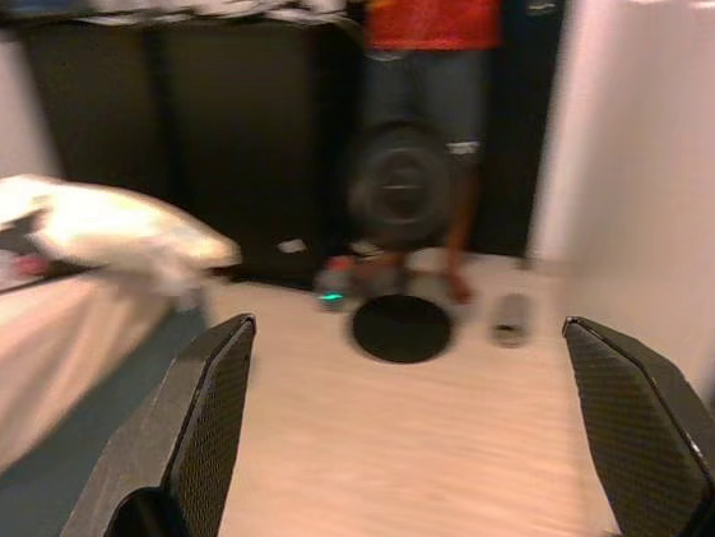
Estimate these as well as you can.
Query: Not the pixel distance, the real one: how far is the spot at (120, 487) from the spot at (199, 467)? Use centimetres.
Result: 1.2
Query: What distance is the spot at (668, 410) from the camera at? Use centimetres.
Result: 7.7
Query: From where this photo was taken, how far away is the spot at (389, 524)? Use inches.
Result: 37.8
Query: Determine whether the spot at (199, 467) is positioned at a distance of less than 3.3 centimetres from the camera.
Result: no
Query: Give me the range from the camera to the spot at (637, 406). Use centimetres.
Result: 8.3
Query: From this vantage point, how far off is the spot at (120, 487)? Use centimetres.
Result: 6.7
